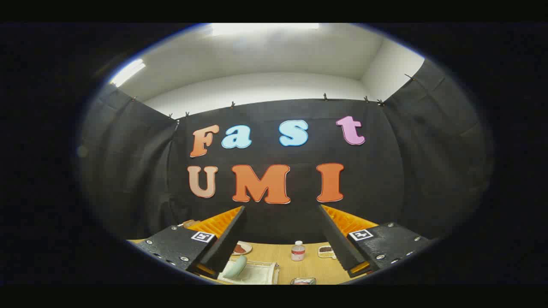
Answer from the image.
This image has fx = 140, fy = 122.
Of the two, the point at (357, 106) and the small bottle at pixel (298, 251), the farther is the point at (357, 106).
The photo places the point at (278, 145) at a depth of 85 cm.
From the lens, the point at (347, 103) is about 89 cm away.
Measured point to point, the point at (288, 92) and the small bottle at pixel (298, 251) are 179 cm apart.
Comparing the point at (288, 92) and the point at (242, 143), the smaller distance from the camera belongs to the point at (242, 143).
